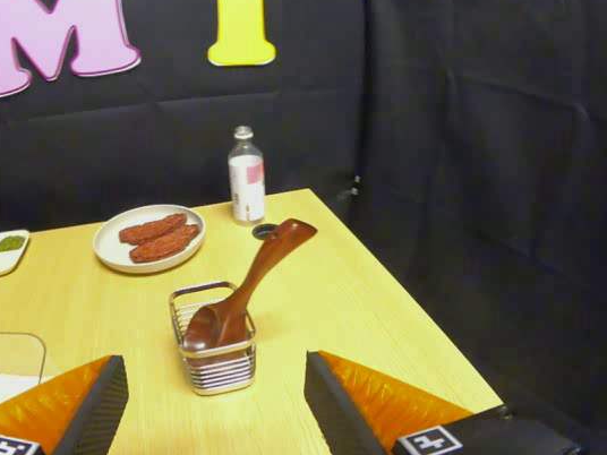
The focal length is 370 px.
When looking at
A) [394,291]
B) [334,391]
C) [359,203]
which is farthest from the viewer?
[359,203]

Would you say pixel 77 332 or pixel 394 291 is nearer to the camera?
pixel 77 332

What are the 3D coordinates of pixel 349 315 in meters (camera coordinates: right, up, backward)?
(0.066, -0.132, -0.473)

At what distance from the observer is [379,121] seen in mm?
970

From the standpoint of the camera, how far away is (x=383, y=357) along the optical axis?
0.41 metres

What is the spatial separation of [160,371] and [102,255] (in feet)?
0.96

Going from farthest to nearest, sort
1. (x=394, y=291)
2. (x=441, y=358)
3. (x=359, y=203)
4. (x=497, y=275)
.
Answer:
(x=359, y=203)
(x=497, y=275)
(x=394, y=291)
(x=441, y=358)

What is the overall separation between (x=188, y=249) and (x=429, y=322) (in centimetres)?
39.1

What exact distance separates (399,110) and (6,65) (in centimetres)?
96.6

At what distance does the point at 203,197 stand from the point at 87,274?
0.44 metres

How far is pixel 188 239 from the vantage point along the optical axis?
0.61 metres

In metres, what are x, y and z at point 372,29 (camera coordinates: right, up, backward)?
(0.229, 0.607, -0.865)

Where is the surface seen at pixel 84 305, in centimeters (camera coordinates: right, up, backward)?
(-31.7, -13.9, -45.7)

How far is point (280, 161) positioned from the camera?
3.176 ft

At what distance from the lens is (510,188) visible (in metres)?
0.71

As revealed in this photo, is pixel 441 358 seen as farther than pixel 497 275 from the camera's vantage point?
No

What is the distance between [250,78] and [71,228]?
22.86 inches

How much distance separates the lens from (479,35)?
0.63 metres

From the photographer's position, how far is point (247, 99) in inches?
32.86

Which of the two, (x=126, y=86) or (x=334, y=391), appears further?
(x=126, y=86)

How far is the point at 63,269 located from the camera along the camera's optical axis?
1.713 ft

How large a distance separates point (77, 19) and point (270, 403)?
2.813 feet

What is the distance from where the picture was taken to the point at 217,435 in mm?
305
